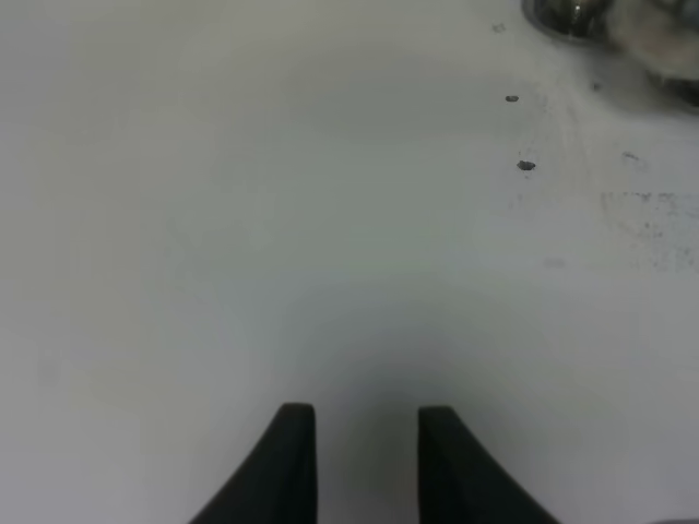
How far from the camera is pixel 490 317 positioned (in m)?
0.382

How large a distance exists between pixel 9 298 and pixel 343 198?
206 millimetres

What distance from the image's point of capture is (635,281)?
0.397 meters

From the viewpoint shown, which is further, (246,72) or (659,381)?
(246,72)

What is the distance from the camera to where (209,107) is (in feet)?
1.537

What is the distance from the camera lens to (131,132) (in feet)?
1.492

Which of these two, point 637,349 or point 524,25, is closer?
point 637,349

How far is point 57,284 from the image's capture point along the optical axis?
0.390 m

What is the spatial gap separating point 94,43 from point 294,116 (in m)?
0.170

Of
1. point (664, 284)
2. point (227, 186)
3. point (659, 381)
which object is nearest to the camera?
point (659, 381)

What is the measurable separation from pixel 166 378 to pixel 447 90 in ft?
0.920

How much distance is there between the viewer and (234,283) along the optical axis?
1.286 ft

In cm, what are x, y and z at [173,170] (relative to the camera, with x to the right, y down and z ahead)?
(-12.0, -6.3, 43.7)

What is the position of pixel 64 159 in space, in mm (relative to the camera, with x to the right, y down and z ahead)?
(-191, -70, 441)

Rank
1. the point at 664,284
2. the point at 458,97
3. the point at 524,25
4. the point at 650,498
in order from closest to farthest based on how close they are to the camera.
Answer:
the point at 650,498, the point at 664,284, the point at 458,97, the point at 524,25

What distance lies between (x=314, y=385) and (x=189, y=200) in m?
0.151

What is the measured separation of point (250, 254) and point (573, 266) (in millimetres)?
196

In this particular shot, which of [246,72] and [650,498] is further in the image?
[246,72]

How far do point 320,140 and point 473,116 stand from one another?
0.110 m

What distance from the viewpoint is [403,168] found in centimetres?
44.1

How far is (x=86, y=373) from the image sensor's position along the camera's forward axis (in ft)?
1.181

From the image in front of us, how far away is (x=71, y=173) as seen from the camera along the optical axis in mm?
435

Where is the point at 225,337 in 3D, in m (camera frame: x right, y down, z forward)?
(-0.073, 0.040, 0.372)
